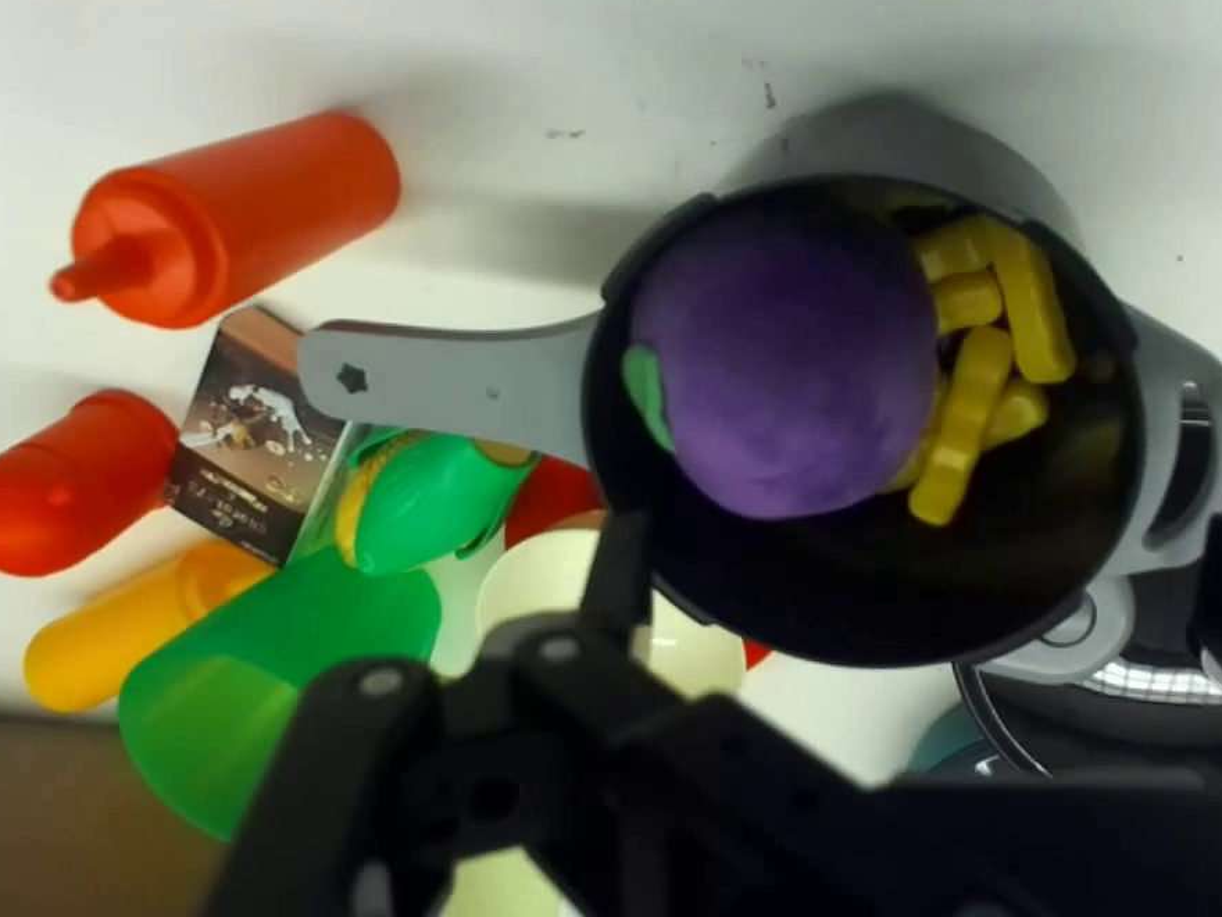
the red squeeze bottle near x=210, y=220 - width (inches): 1.4
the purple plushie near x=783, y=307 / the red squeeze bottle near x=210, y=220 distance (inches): 4.8
